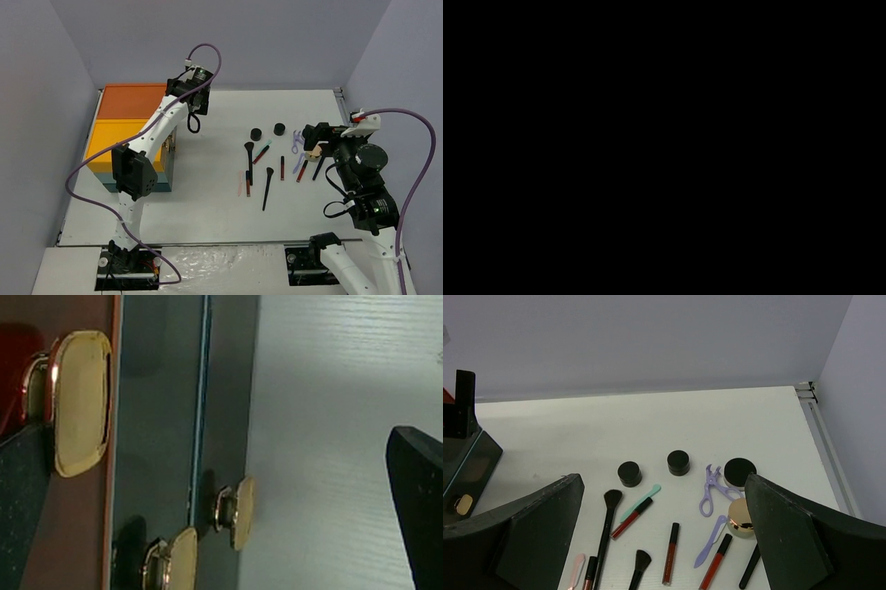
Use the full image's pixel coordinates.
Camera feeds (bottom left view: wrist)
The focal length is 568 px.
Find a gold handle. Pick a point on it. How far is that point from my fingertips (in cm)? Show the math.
Where the fingertips would meet: at (220, 435), depth ~ 14.9 cm
Gold handle: at (78, 402), depth ~ 15.0 cm
Ahead = object depth - fingertip depth = 15.0 - 14.9 = 0.1 cm
Right of the fingertips ~ -3.8 cm
Down from the fingertips ~ -0.8 cm
Total distance = sqrt(ahead**2 + right**2 + down**2) = sqrt(0.1**2 + (-3.8)**2 + (-0.8)**2) = 3.9 cm
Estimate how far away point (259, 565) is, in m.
0.354
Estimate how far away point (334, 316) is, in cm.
32.8
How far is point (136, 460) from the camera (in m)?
0.212
